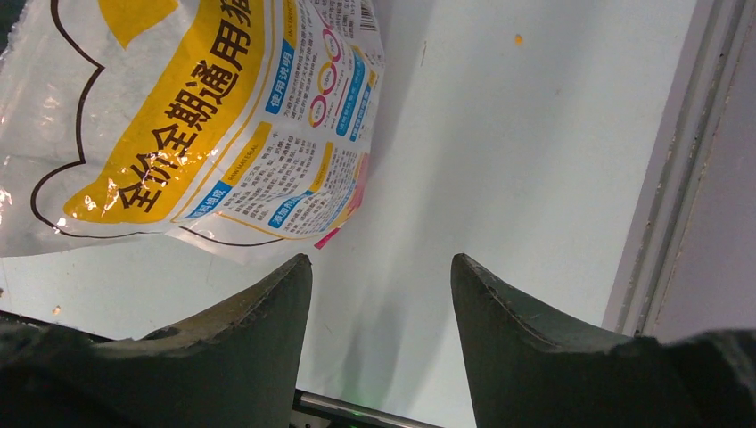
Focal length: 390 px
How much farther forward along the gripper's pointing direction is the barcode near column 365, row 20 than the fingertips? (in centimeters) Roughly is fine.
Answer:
Around 20 cm forward.
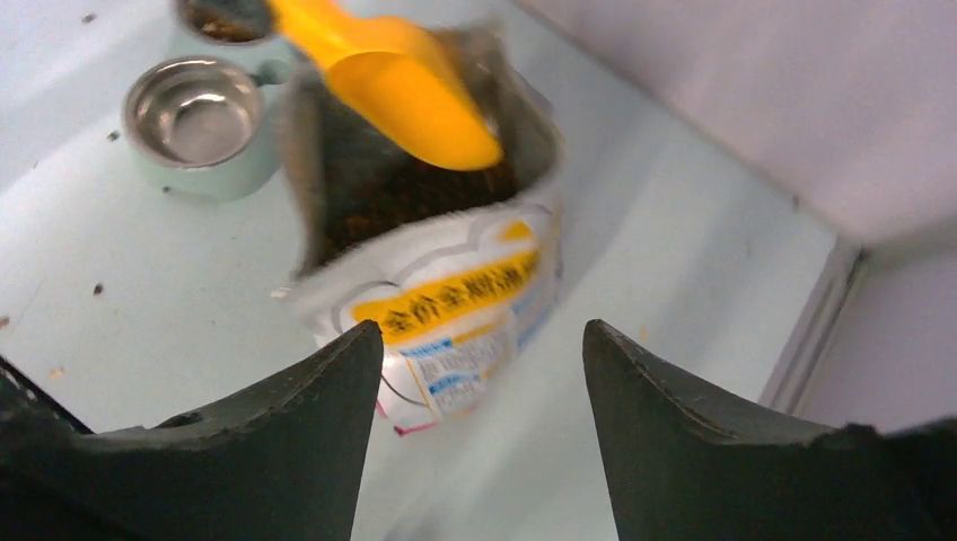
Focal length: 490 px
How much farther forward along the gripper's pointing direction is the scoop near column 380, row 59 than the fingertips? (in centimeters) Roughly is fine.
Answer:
Around 15 cm forward.
